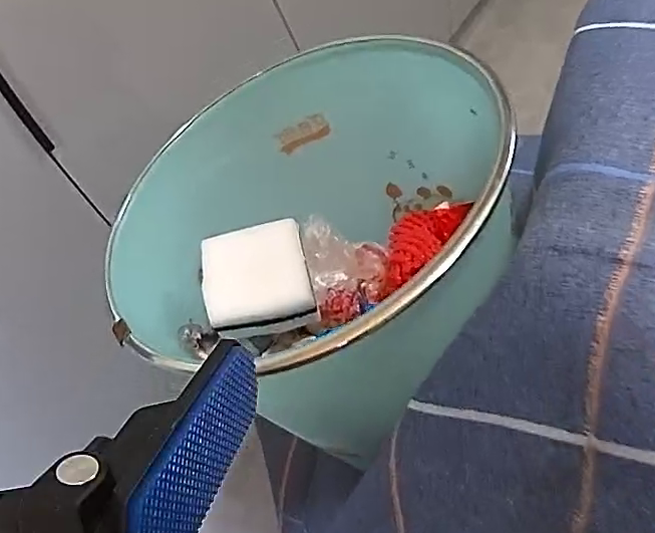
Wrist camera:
By my estimate, the sponge at pixel (253, 267) is 33.0 centimeters from the camera.
From the camera's viewpoint, the closer of the point at (464, 302) and the point at (445, 11) is the point at (464, 302).
The distance from the point at (412, 386) to the sponge at pixel (253, 267) is 11.0 centimeters.
Looking through the camera, the point at (412, 386) is about 26.9 centimeters away.
The distance from the camera to the point at (454, 121) comes out to 34.5 centimeters.
